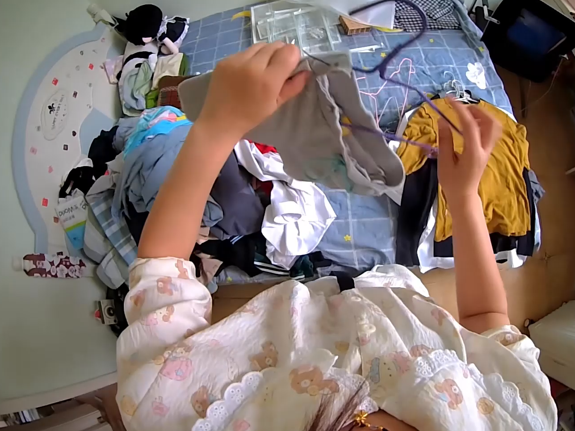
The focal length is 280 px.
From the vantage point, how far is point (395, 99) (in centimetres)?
97.5

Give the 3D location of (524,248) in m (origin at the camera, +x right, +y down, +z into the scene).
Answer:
(0.895, 0.143, 0.757)

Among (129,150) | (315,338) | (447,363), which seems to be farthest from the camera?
(129,150)

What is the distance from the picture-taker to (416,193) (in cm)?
83.1

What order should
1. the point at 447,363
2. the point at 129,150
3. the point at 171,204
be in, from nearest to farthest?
the point at 447,363 → the point at 171,204 → the point at 129,150

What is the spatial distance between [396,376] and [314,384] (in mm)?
75

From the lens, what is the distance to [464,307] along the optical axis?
34.9 cm

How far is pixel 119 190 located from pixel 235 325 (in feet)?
2.932

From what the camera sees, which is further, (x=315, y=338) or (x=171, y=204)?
(x=171, y=204)

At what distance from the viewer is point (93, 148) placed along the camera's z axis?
48.29 inches

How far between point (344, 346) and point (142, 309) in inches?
9.02

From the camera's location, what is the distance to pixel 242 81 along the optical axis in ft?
0.797

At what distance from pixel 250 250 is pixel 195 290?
69.1 centimetres

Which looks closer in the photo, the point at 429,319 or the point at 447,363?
the point at 447,363

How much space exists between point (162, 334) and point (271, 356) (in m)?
0.113

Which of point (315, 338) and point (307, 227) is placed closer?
point (315, 338)

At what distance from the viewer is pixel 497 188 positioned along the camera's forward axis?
2.572 feet

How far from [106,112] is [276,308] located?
1602 mm

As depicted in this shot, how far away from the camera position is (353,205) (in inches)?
38.15

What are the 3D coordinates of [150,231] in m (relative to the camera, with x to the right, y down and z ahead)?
(-0.183, 0.022, 0.332)

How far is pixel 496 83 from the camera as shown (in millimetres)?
864

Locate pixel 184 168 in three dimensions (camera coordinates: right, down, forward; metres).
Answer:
(-0.119, -0.052, 0.299)

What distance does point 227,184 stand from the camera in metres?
0.982
